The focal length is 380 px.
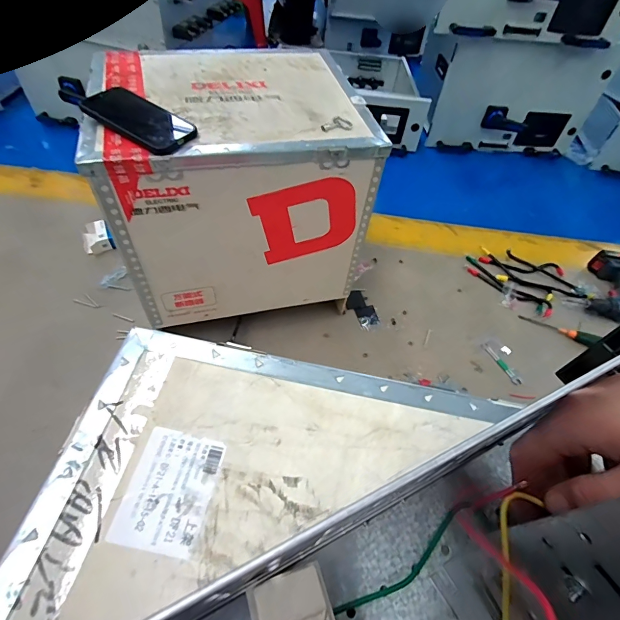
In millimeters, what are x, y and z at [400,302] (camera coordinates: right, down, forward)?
(238, -19, 1001)

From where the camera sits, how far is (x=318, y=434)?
1.018ft

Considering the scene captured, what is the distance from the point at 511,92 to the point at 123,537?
164.1cm

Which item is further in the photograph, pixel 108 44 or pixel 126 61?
pixel 108 44

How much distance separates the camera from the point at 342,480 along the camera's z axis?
0.955 feet

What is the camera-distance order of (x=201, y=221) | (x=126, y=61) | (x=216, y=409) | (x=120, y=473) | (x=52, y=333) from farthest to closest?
1. (x=52, y=333)
2. (x=126, y=61)
3. (x=201, y=221)
4. (x=216, y=409)
5. (x=120, y=473)

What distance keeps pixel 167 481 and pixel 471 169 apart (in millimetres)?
1587

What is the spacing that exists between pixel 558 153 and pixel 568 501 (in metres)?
1.686

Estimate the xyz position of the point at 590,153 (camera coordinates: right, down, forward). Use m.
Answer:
(1.095, -0.611, 1.477)

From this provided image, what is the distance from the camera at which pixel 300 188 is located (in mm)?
620

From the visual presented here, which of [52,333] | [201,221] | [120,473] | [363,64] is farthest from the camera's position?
[363,64]

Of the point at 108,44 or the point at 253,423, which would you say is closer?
the point at 253,423

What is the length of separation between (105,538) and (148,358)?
0.137 m

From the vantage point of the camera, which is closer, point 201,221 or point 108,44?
point 201,221

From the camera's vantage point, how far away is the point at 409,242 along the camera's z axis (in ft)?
3.846

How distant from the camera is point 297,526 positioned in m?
0.269

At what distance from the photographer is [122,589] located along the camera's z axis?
0.781 ft

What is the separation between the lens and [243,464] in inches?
11.40

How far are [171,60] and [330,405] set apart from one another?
0.718 m

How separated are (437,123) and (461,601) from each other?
61.15 inches

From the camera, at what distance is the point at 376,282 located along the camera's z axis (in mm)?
1032

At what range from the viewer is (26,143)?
1.555 meters

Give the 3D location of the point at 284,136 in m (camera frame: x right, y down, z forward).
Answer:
(-0.039, -0.262, 0.571)
